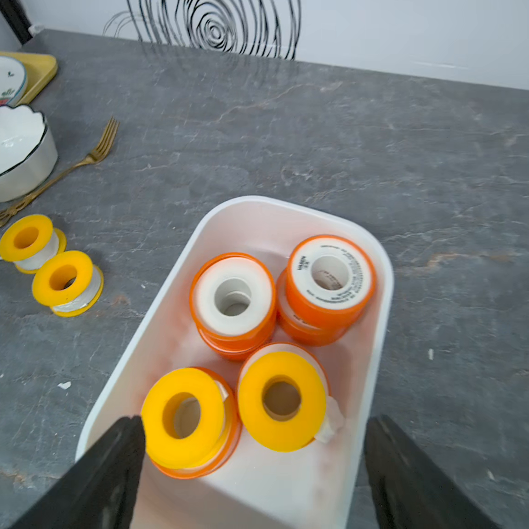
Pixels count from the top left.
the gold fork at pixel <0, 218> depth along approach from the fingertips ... 292 mm
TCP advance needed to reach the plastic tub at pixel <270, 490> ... 66 mm
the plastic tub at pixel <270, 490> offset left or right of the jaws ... right by 11 mm
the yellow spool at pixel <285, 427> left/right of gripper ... right
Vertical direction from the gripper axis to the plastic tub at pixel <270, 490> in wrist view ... down
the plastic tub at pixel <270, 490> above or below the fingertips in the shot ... below
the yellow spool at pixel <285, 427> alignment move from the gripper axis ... right by 19 mm / down by 92 mm
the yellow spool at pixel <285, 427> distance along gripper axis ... 69 mm
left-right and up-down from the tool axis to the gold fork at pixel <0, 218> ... left by 313 mm / down by 44 mm
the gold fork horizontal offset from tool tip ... left by 313 mm
